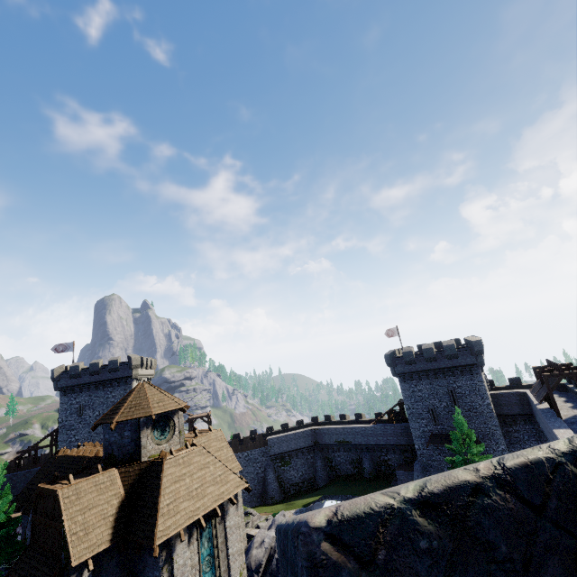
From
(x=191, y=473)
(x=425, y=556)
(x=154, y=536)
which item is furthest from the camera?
(x=191, y=473)

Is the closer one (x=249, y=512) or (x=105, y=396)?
(x=249, y=512)

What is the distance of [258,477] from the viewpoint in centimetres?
4616

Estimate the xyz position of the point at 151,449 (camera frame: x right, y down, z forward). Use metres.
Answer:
(-9.45, 11.13, 19.95)

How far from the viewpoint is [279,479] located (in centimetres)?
4666

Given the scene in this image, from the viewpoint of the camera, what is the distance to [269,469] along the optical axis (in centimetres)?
4625

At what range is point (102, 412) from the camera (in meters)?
41.7

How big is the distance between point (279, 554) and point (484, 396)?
41.6m

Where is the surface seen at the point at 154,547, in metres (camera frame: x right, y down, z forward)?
(-6.78, 13.13, 14.61)

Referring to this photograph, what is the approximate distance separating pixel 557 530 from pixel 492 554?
0.31m

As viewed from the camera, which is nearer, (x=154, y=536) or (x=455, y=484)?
(x=455, y=484)

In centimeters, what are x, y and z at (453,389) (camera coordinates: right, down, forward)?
(2068, 1257, 3606)

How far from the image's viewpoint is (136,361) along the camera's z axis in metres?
43.9

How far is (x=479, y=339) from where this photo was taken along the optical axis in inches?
1382

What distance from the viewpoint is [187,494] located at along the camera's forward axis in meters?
17.5

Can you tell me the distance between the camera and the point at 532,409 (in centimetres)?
3297

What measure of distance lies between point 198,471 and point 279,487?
33.8 m

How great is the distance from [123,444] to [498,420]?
40333 mm

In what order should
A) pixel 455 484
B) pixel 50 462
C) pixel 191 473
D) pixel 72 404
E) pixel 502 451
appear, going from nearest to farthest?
1. pixel 455 484
2. pixel 191 473
3. pixel 50 462
4. pixel 502 451
5. pixel 72 404

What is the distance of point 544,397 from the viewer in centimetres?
2373

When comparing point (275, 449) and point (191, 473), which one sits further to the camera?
point (275, 449)

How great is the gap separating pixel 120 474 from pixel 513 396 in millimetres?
41213

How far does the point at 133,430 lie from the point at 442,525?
76.8ft
